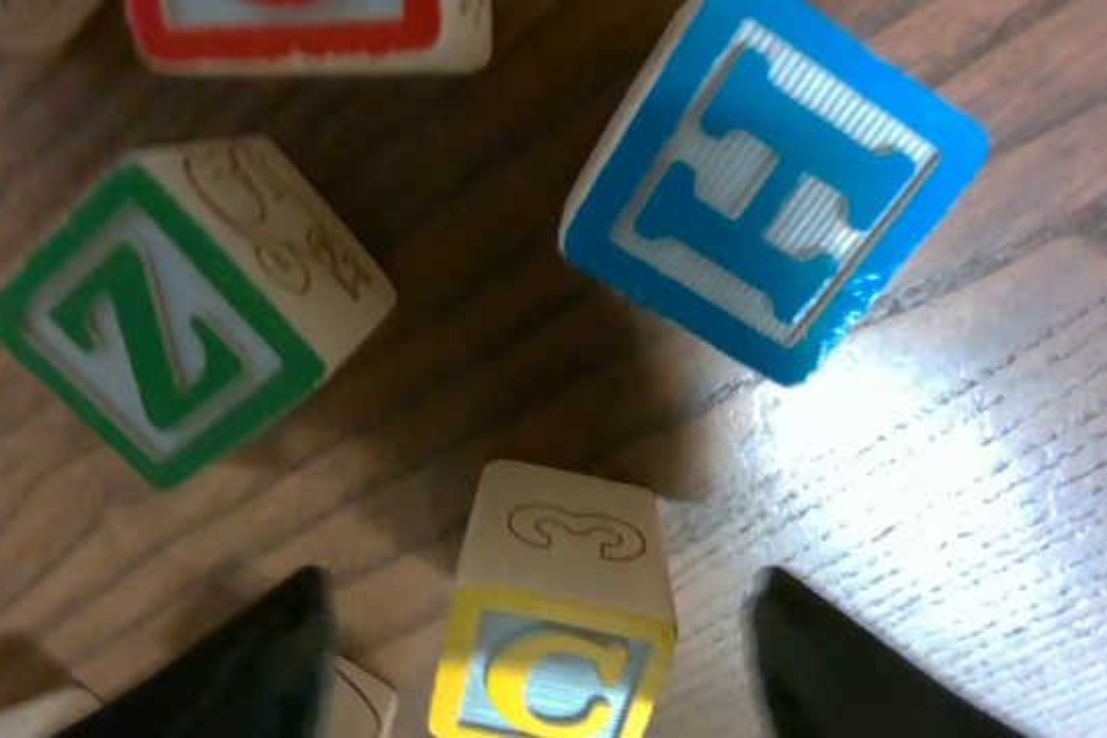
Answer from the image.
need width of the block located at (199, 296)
41 millimeters

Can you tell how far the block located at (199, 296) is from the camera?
71 millimeters

